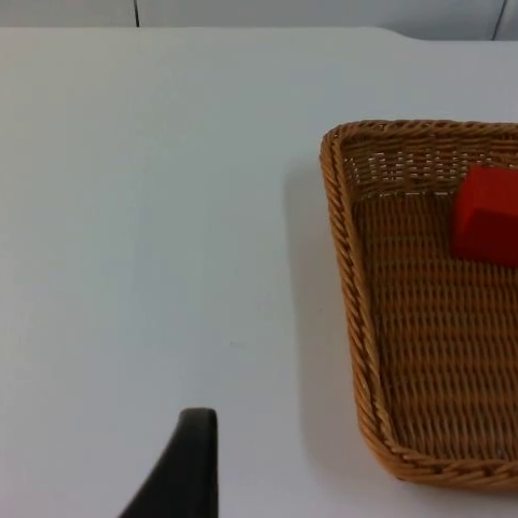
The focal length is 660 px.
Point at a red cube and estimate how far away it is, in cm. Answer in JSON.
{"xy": [500, 210], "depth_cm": 46.1}
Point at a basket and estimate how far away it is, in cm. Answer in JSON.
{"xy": [449, 334], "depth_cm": 45.9}
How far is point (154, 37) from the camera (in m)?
0.733
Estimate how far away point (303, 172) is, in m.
0.588
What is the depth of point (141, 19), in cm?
74.0
